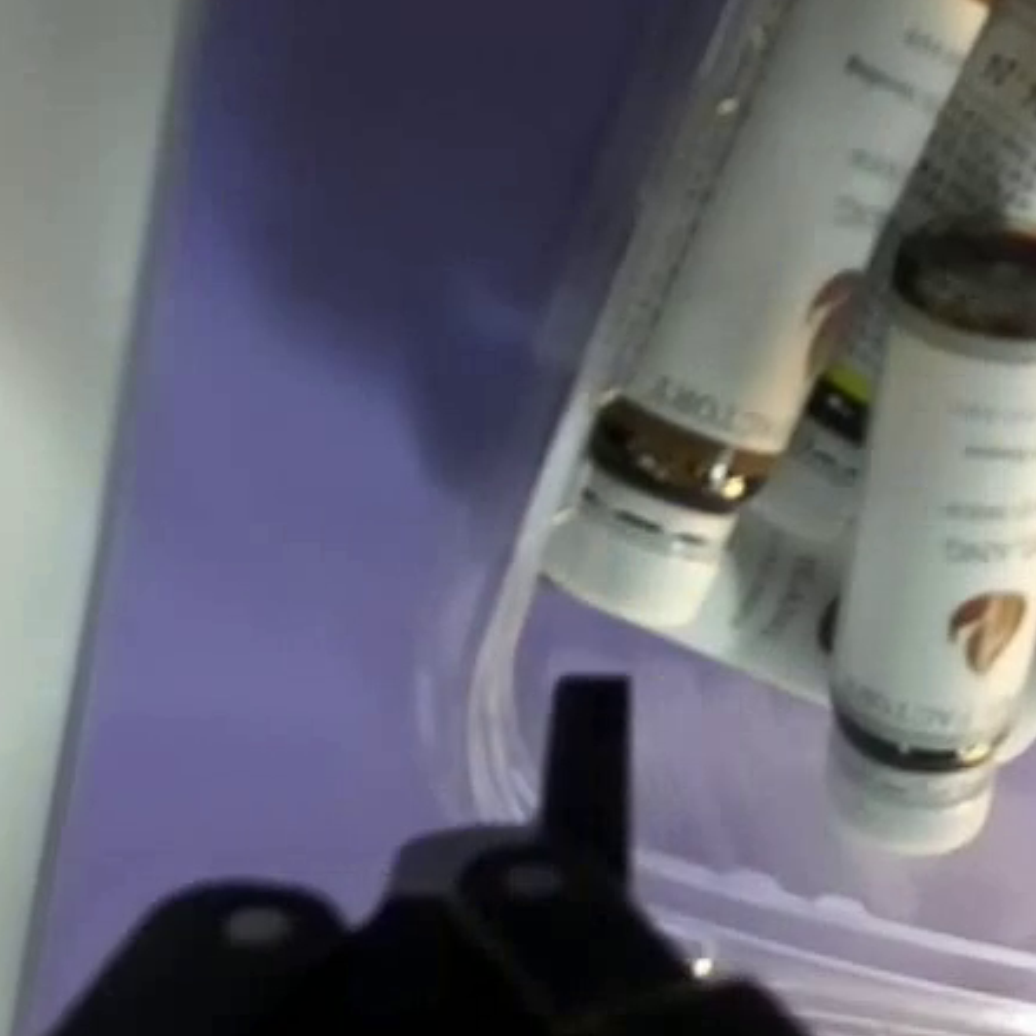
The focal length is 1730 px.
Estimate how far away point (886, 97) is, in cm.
17.2
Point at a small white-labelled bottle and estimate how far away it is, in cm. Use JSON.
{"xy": [997, 290], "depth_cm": 18.5}
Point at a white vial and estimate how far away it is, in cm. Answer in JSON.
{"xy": [893, 1], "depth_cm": 16.8}
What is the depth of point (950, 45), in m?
0.174
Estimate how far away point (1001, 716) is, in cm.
21.7
